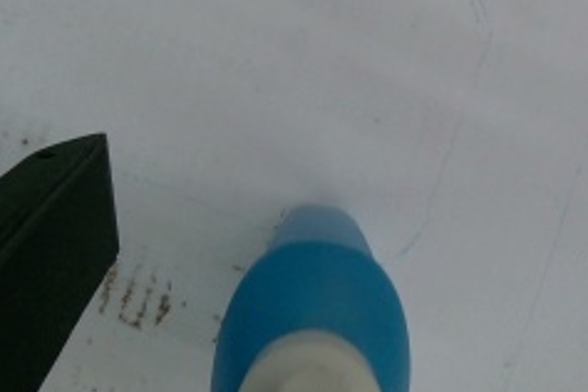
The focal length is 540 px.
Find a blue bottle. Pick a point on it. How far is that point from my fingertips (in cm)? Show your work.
Where the fingertips would meet: at (347, 157), depth: about 11.2 cm
Blue bottle: at (313, 356), depth: about 11.0 cm
Forward = object depth - fingertip depth = 11.0 - 11.2 = -0.2 cm
Right of the fingertips: about -0.7 cm
Down from the fingertips: about 4.1 cm
Straight-line distance = sqrt(forward^2 + right^2 + down^2) = sqrt((-0.2)^2 + (-0.7)^2 + 4.1^2) = 4.2 cm
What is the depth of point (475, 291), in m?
0.297
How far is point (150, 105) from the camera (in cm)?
31.4
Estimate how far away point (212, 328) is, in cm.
29.9
